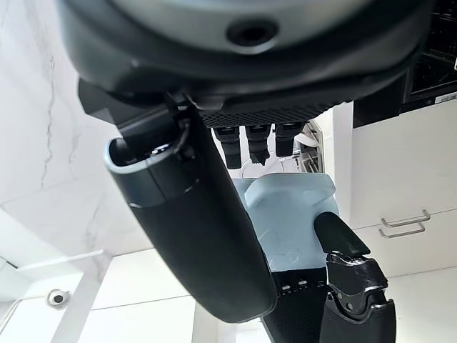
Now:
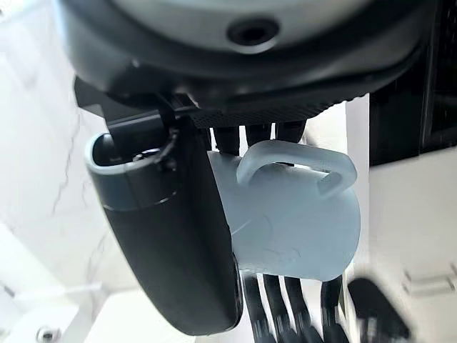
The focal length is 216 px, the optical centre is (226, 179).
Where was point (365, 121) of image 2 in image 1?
hidden
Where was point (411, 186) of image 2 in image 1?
[391, 142]
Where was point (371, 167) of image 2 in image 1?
[354, 129]
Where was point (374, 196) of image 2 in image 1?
[356, 153]
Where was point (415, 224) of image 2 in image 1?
[392, 177]
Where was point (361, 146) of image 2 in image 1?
[346, 106]
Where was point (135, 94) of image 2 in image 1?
on the gripper
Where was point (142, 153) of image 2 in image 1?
moved
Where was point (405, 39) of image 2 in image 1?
on the gripper
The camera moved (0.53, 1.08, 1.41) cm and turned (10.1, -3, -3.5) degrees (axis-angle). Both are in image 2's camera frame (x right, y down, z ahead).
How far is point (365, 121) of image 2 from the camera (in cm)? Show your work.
In image 1: hidden, so can't triangulate
Depth by eye: about 38.8 cm
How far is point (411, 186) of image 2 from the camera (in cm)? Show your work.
In image 1: (391, 142)
Lens distortion: small
With the camera's turn undone = (391, 142) rotated by (-10.1, 3, 3.5) degrees = (409, 190)
Parallax in y = 190 - 186 = 4 px, too small to triangulate
Depth by eye: about 48.5 cm
